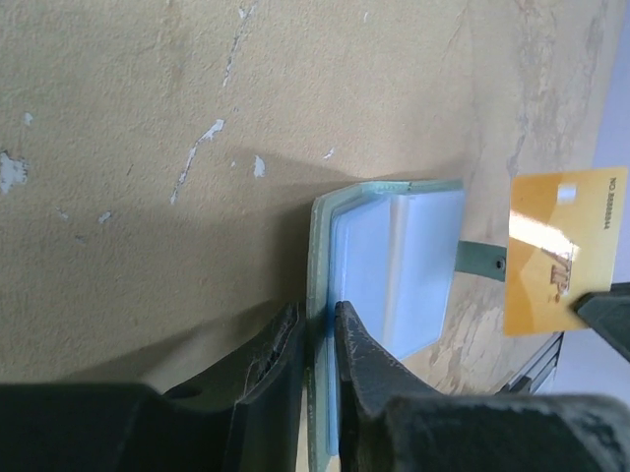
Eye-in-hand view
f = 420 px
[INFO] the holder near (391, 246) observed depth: 8 inches
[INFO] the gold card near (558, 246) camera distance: 8 inches
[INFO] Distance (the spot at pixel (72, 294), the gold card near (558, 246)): 8 inches
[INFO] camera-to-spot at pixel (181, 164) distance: 5 inches
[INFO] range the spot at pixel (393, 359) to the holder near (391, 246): 4 inches
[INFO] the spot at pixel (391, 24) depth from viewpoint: 7 inches
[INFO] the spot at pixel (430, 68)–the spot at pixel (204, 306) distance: 7 inches
